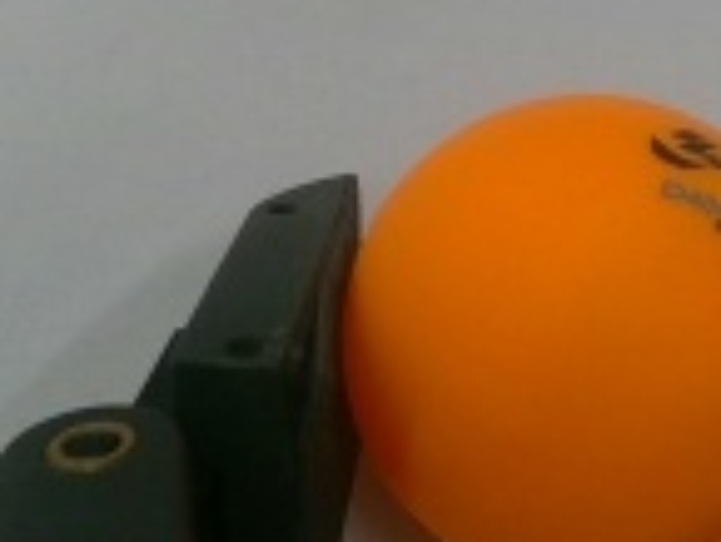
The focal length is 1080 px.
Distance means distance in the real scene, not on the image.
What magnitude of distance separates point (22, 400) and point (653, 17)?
0.283ft

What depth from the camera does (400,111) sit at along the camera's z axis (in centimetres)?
12.8

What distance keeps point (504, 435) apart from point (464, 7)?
78 mm

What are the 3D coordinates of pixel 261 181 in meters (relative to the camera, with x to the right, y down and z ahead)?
(-0.011, -0.010, 0.125)

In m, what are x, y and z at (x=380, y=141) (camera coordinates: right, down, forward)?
(0.003, -0.015, 0.126)

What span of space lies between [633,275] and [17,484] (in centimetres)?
4.1

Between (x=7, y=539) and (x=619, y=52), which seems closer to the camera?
(x=7, y=539)

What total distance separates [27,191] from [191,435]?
0.061 metres

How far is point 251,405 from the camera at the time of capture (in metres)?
0.073

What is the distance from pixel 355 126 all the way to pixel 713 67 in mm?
44

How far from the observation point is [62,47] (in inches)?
5.36

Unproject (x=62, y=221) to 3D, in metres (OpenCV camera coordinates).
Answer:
(-0.033, -0.006, 0.124)

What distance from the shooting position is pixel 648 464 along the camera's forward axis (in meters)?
0.069

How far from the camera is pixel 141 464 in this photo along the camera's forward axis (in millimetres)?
71

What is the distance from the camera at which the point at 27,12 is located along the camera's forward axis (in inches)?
5.50

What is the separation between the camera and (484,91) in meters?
0.129

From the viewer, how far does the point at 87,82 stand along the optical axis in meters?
0.133

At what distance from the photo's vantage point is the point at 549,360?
0.069m

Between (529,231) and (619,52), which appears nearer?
(529,231)

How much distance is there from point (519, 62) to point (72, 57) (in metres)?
0.055
